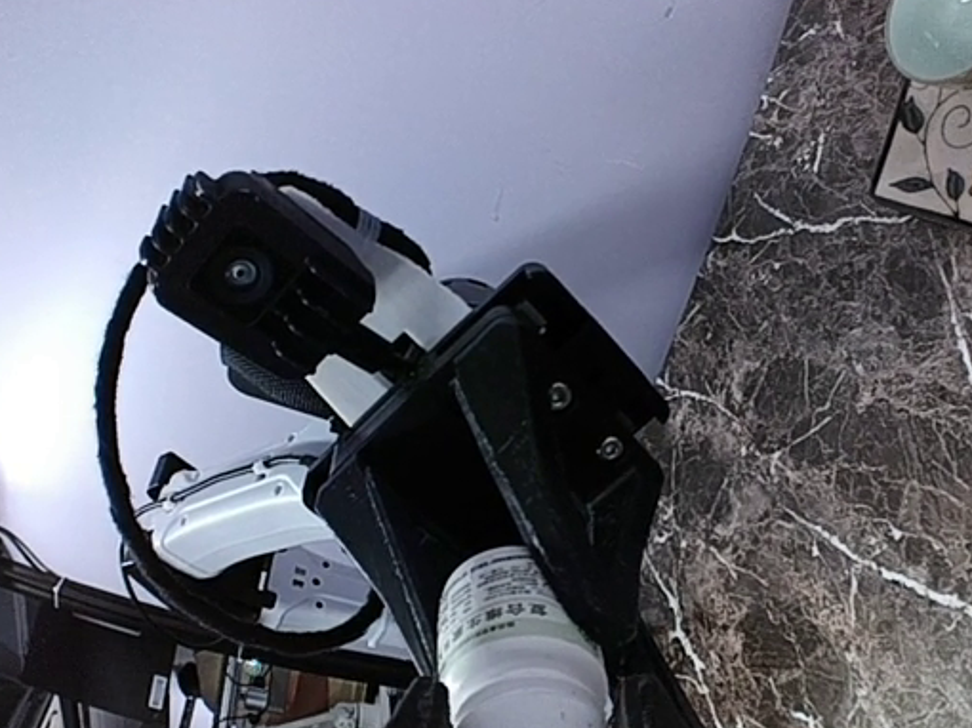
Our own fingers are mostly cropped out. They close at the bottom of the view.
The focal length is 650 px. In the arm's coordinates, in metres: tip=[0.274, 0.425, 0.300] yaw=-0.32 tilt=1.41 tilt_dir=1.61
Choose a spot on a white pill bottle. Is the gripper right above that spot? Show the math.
White pill bottle: at (523, 675)
Spot straight below the gripper: (535, 704)
Error right in the image ≈ 0.001 m
Error up in the image ≈ 0.004 m
Image right, in the arm's axes = (cos(yaw), sin(yaw)) = (cos(-0.32), sin(-0.32)) = (0.949, -0.315)
Image up, in the arm's axes = (-sin(yaw), cos(yaw)) = (0.315, 0.949)
Move = error right × image right + error up × image up = 0.001 × (0.949, -0.315) + 0.004 × (0.315, 0.949) = (0.002, 0.003) m
Goal = tip + move = (0.274, 0.425) + (0.002, 0.003) = (0.276, 0.428) m
Length of the move = √(0.002² + 0.003²) = 0.004 m
Lined up (within 0.02 m)? 0.004 < 0.02, so yes
